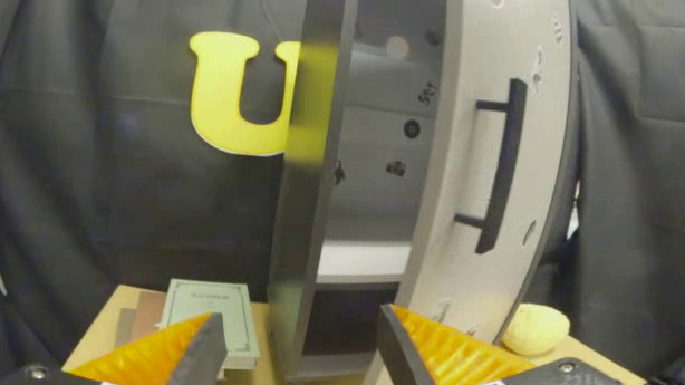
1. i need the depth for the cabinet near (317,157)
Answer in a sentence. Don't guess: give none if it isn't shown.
Along the camera's viewing axis, the cabinet near (317,157) is 440 mm out.
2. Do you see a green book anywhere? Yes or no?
Yes
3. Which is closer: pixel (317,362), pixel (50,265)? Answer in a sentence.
Of the two, pixel (317,362) and pixel (50,265), the one nearest the camera is pixel (317,362).
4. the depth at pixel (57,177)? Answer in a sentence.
The image puts pixel (57,177) at a depth of 660 mm.
